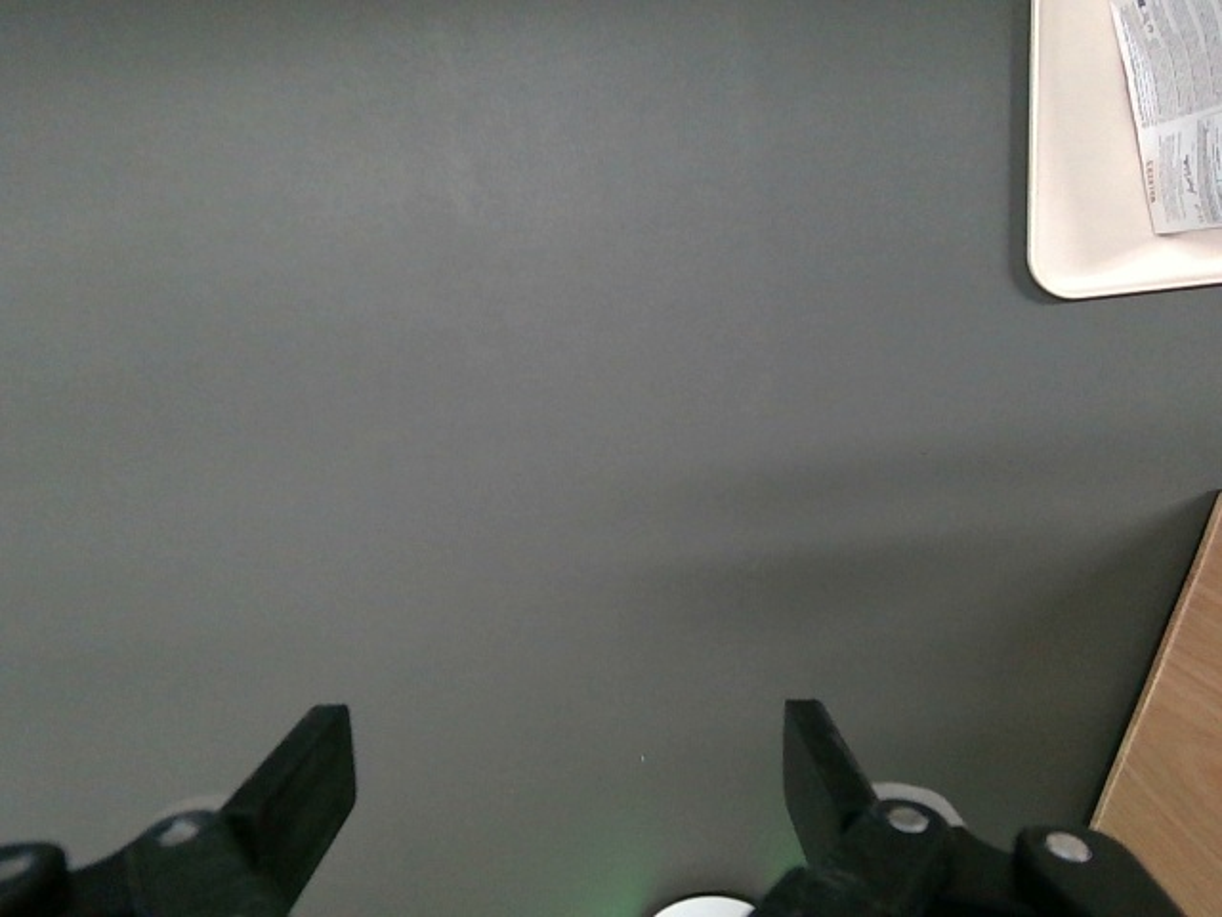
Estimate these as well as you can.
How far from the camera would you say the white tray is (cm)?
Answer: 52 cm
